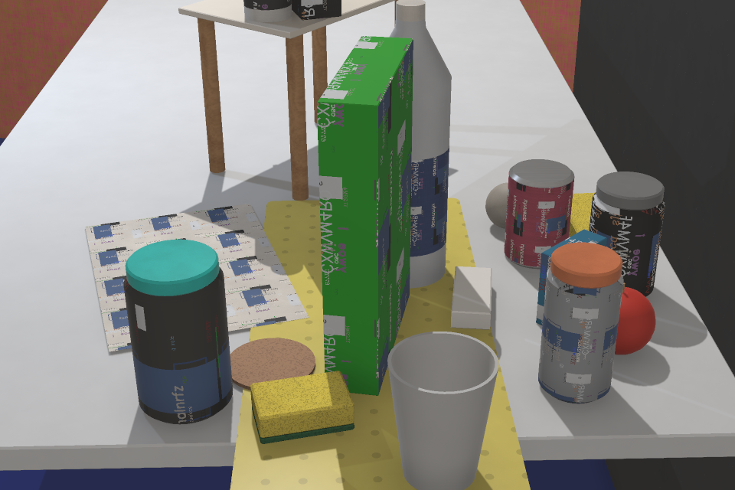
Who's closer to the camera, the block @ (472, 298) or the spot at (351, 308)?
spot at (351, 308)

What distance is the jar @ (178, 331) from the camera at, in cm? Number only.
91.9

Which is closer: the spot at (115, 232), the coaster @ (270, 361)?
coaster @ (270, 361)

What's the range from the camera to the box @ (366, 207), in cm? Number only.
91.3

